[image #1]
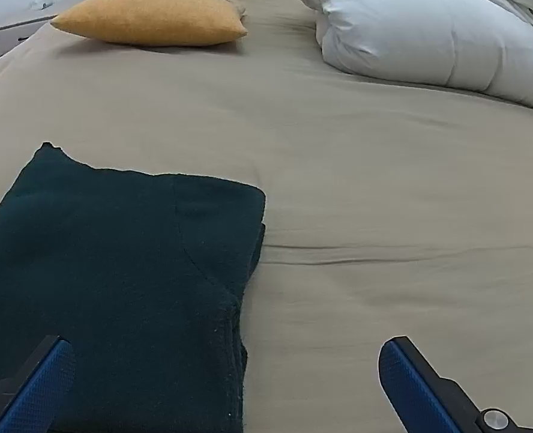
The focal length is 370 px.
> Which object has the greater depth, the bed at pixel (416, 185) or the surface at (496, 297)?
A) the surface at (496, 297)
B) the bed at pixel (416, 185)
B
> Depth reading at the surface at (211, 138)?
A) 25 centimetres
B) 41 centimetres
B
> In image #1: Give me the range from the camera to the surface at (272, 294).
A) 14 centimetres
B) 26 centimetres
B
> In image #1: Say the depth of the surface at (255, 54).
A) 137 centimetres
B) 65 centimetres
B
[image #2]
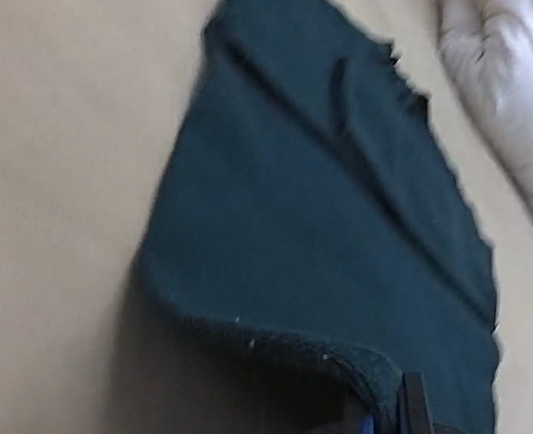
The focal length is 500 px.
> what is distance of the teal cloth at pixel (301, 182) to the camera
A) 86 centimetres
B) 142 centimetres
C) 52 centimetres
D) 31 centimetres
D
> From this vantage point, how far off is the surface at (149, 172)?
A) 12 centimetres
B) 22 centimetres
B
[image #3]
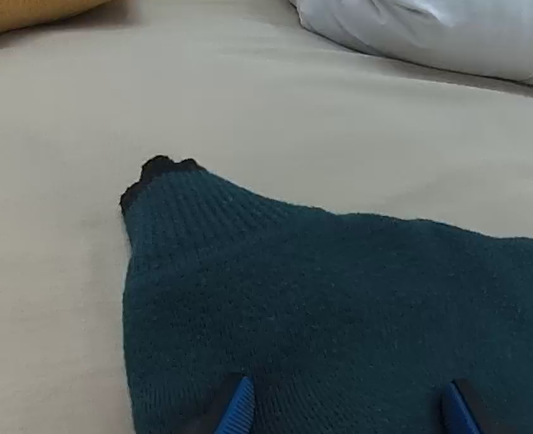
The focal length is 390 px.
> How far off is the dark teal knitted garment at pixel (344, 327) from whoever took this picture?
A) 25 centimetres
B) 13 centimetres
B
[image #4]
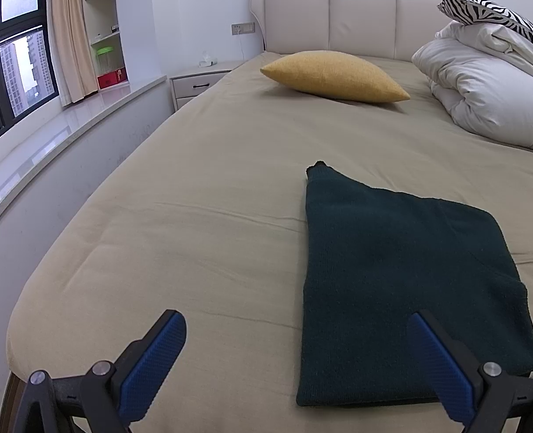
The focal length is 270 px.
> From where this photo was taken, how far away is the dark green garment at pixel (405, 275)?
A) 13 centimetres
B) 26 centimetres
B
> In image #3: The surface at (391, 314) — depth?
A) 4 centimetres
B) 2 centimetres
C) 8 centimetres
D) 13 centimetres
D
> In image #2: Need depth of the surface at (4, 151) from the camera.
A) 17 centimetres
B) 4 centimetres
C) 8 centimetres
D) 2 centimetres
A
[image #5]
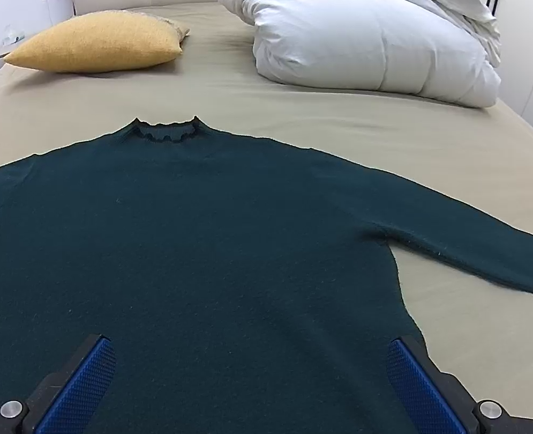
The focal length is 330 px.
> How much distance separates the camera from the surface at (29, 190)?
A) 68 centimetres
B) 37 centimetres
B
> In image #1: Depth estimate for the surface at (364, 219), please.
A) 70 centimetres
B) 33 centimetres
B
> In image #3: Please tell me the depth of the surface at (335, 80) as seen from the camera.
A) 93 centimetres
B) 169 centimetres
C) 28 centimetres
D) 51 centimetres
C
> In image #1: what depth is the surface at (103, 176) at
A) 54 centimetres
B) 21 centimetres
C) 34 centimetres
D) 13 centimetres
C
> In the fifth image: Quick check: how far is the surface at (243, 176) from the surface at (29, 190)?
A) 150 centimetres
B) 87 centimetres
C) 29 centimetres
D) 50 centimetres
C
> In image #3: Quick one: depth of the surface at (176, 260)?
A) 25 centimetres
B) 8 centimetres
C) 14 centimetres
C
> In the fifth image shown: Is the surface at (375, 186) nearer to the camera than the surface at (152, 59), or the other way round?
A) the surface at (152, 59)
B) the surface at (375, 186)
B
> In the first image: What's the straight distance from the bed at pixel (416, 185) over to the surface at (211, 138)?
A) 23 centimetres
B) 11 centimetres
A
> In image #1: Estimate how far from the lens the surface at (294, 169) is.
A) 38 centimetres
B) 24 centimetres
A
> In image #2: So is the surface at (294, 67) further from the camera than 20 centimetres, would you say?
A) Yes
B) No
A
